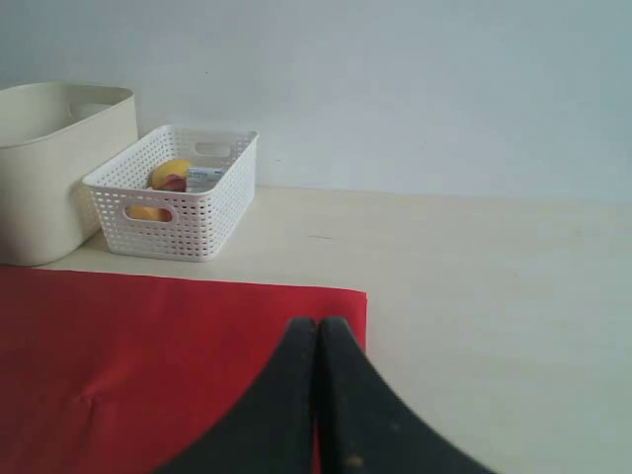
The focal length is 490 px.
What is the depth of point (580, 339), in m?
0.445
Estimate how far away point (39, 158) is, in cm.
48.8
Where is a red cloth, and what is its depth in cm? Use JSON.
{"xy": [121, 365], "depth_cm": 39.9}
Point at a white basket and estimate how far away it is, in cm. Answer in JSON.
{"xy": [204, 217], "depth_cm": 51.7}
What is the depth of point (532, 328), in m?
0.458
